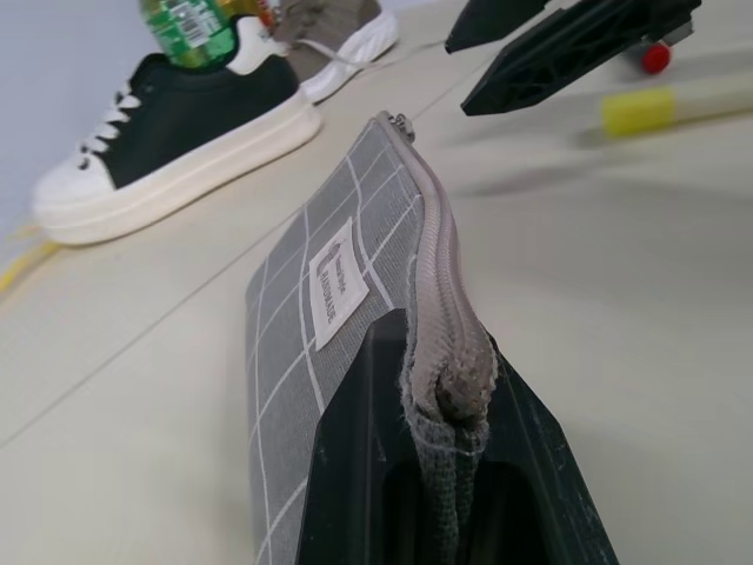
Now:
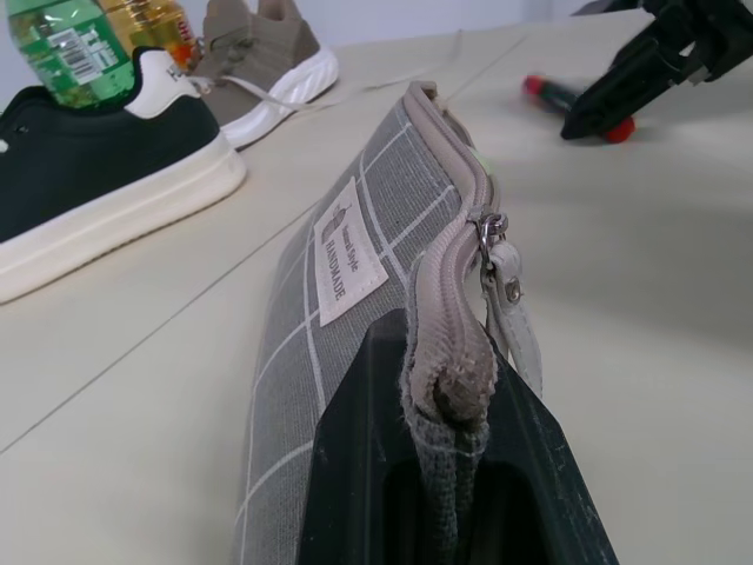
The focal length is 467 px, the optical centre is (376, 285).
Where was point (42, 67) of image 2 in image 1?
[164, 35]
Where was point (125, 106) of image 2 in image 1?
[226, 65]
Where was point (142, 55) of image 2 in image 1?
[239, 21]
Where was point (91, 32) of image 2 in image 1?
[201, 3]
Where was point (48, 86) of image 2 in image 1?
[167, 51]
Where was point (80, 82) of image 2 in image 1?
[192, 46]
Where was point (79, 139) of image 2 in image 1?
[192, 94]
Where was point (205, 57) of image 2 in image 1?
[281, 23]
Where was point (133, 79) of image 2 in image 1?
[232, 42]
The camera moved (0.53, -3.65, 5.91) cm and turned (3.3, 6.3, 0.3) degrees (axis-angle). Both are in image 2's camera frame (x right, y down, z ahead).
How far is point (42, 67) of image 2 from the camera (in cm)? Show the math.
Same point in image 1: (164, 35)
Lens distortion: small
Corrected for the turn = (164, 35) rotated by (-3.3, -6.3, -0.3) degrees = (105, 57)
Shift in x = 105 - 42 = 63 px
Pixels from centre = 105 - 376 = -271 px
Depth = (focal length * move right - pixels from centre * move ahead) / shift = (467 * 0.53 - (-271) * 5.91) / 63 = (247.51 - (-1601.61)) / 63 = 1849.12 / 63 = 29.4 cm
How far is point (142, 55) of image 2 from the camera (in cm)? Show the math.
Same point in image 1: (239, 21)
Lens distortion: small
Corrected for the turn = (239, 21) rotated by (-3.3, -6.3, -0.3) degrees = (185, 47)
Shift in x = 185 - 142 = 43 px
Pixels from centre = 185 - 376 = -191 px
Depth = (focal length * move right - pixels from centre * move ahead) / shift = (467 * 0.53 - (-191) * 5.91) / 43 = (247.51 - (-1128.81)) / 43 = 1376.32 / 43 = 32.0 cm
